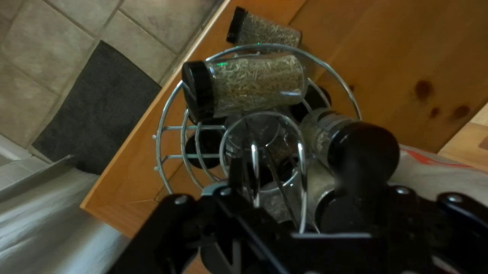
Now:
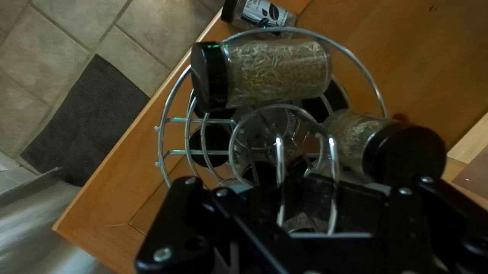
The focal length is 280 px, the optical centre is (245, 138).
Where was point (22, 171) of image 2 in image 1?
[35, 161]
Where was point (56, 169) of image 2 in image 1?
[68, 157]
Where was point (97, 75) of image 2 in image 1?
[103, 62]
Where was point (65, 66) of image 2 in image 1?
[71, 53]
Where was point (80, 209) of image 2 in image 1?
[107, 186]
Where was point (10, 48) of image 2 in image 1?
[15, 37]
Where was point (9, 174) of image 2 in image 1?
[22, 163]
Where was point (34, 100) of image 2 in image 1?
[42, 89]
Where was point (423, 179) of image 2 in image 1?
moved
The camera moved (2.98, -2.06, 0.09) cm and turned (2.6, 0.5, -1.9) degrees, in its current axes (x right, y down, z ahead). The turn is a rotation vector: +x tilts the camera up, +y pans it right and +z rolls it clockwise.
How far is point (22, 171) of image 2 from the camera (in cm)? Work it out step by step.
Match in image 1: (35, 161)
Lens distortion: small
Corrected for the turn = (35, 161) rotated by (-2.6, -0.5, 1.9) degrees = (29, 167)
Shift in x = 29 - 22 = 7 px, too small to triangulate
Estimated depth ~ 125.1 cm
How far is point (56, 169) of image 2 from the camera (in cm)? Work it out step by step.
Match in image 1: (68, 157)
Lens distortion: small
Corrected for the turn = (68, 157) rotated by (-2.6, -0.5, 1.9) degrees = (63, 164)
Shift in x = 63 - 56 = 7 px, too small to triangulate
Estimated depth ~ 121.5 cm
